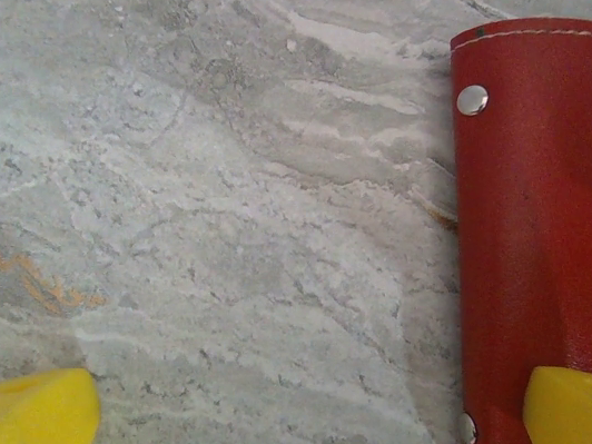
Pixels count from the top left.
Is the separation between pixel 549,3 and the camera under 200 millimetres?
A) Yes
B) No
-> A
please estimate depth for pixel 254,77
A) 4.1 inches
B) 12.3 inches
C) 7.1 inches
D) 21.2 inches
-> A
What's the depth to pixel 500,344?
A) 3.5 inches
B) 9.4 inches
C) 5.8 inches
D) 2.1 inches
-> A
